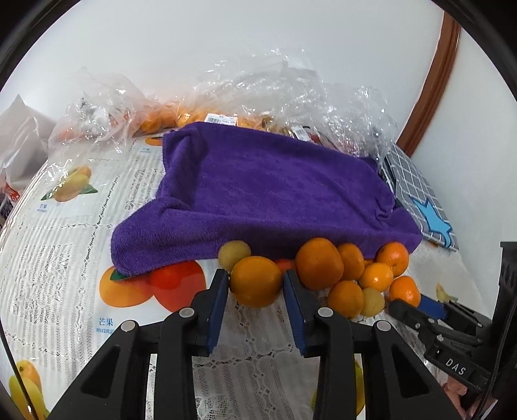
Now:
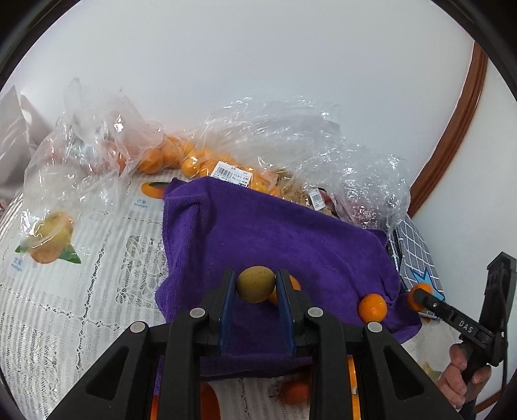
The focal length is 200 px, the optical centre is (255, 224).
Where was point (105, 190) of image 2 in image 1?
[115, 147]
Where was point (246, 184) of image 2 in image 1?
[233, 125]
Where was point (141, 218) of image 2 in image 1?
[146, 159]
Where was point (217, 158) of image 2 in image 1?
[206, 111]
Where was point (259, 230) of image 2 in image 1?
[248, 156]
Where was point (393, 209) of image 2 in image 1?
[379, 138]
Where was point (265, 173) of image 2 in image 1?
[249, 116]
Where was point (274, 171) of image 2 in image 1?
[258, 115]
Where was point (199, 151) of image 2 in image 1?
[190, 108]
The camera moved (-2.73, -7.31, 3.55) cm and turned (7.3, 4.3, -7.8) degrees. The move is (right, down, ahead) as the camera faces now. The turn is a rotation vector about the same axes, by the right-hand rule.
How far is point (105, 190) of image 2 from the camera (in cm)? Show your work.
In image 1: (115, 147)
Lens distortion: too large to triangulate
Estimated depth ≈ 18.1 cm
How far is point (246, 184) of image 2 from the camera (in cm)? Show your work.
In image 1: (233, 125)
Lens distortion: too large to triangulate
Estimated depth ≈ 29.1 cm
